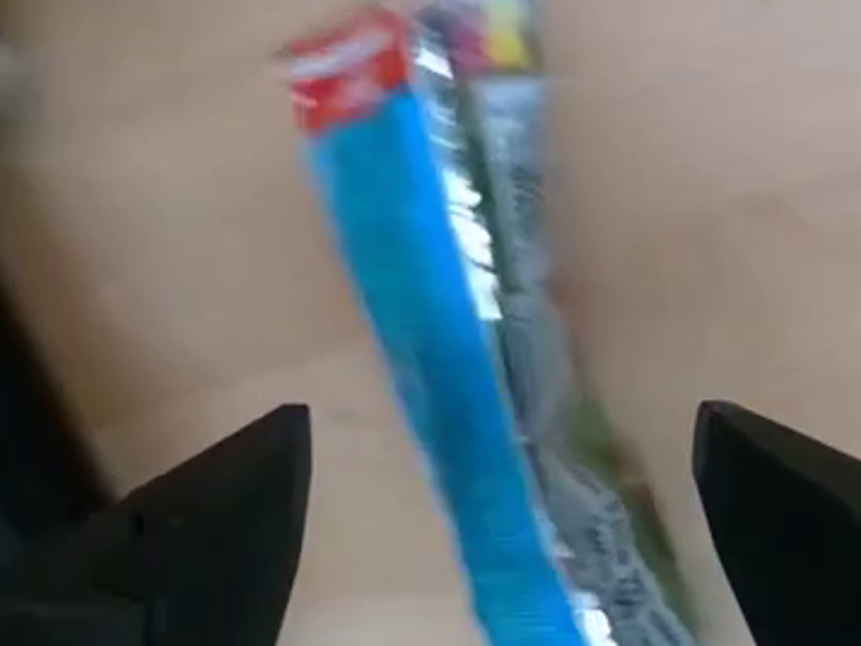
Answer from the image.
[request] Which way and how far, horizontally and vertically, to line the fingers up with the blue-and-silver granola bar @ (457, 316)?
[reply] 0.3 cm to the left and 1.7 cm up
